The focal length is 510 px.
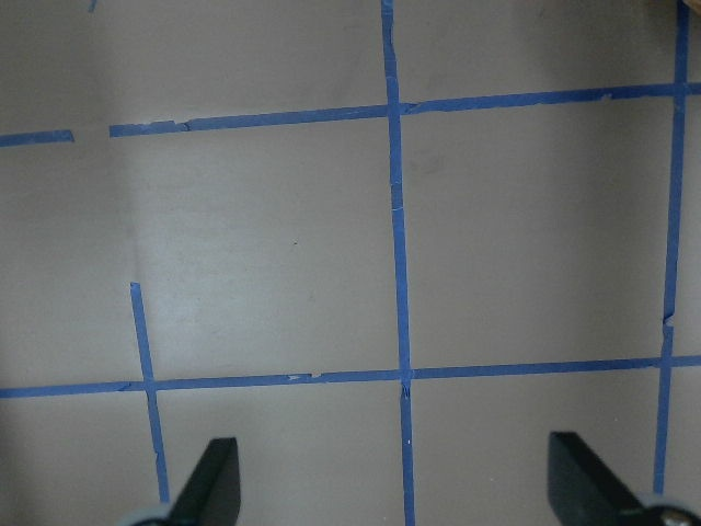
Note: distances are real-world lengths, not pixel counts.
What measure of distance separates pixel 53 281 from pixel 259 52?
11.16 inches

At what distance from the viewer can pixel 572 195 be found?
43.8 centimetres

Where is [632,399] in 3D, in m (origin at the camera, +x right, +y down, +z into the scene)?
(0.260, 0.127, 0.472)

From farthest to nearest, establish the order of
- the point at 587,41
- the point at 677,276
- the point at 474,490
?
the point at 474,490 > the point at 677,276 > the point at 587,41

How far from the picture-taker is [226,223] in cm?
45.7

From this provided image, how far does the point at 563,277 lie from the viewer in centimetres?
45.2

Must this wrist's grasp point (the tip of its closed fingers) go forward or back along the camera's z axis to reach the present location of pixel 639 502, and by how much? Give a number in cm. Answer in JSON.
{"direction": "back", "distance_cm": 4.9}

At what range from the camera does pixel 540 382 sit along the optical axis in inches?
18.59

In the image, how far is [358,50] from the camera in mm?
424

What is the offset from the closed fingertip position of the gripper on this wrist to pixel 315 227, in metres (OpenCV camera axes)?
(-0.045, -0.089, 0.293)

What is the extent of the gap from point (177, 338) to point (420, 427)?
245mm

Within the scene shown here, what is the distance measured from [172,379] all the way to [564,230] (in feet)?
1.268

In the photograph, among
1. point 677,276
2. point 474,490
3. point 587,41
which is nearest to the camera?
point 587,41

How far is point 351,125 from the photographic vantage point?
1.429ft

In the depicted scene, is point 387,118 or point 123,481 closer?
point 387,118

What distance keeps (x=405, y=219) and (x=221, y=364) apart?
0.220 m

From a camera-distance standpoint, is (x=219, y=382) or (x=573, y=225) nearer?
(x=573, y=225)

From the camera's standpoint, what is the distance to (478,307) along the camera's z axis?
0.461 metres

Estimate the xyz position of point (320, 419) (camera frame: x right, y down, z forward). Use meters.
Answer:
(-0.031, 0.150, 0.489)

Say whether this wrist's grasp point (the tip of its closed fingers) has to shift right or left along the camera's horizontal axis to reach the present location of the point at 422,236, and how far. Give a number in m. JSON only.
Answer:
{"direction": "right", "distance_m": 0.050}

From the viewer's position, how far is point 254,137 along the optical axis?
441 mm

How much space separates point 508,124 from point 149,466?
469 mm

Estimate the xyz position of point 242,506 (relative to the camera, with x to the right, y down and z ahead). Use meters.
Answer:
(-0.111, 0.245, 0.511)

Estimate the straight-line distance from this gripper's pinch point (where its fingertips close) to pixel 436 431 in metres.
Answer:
0.348

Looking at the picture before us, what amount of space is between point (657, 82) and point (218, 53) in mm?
366

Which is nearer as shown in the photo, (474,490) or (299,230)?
(299,230)

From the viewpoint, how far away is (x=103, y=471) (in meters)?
0.511
